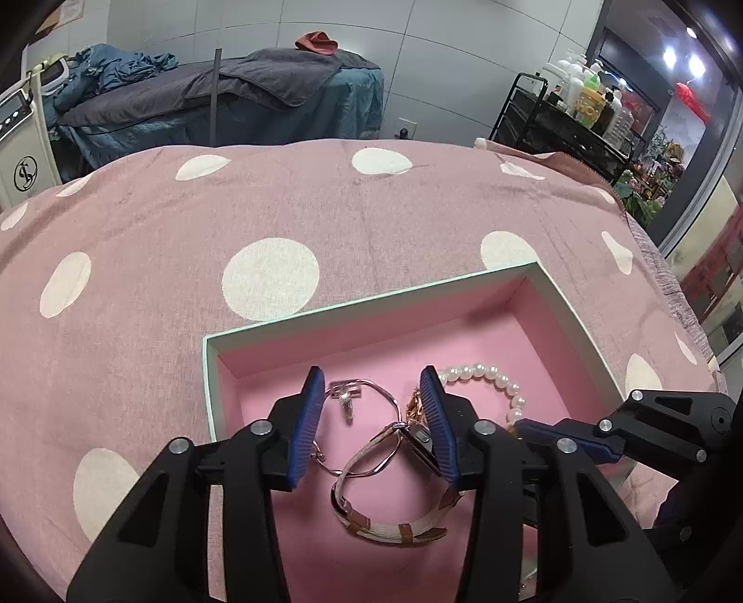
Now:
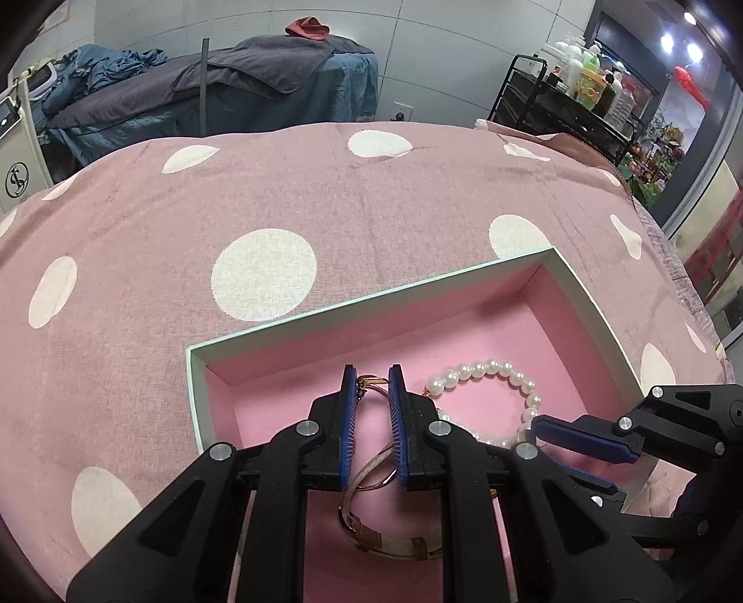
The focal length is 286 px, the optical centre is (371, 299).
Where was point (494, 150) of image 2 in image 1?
[491, 169]
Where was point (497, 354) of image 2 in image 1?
[483, 358]
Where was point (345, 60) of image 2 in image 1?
[351, 76]
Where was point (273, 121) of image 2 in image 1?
[280, 133]
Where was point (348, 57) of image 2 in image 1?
[355, 73]
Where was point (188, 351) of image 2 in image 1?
[204, 340]
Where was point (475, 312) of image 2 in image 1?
[463, 319]
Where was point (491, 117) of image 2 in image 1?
[492, 135]
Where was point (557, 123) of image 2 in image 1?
[556, 141]
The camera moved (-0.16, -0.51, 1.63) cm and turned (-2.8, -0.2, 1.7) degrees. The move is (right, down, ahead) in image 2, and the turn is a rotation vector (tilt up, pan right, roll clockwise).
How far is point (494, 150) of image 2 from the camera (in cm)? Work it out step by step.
Match in image 1: (491, 169)
Lens distortion: too large to triangulate
Depth ≈ 29.4 cm
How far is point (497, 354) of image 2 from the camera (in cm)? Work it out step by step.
Match in image 1: (483, 358)
Lens distortion: too large to triangulate
Depth ≈ 15.6 cm
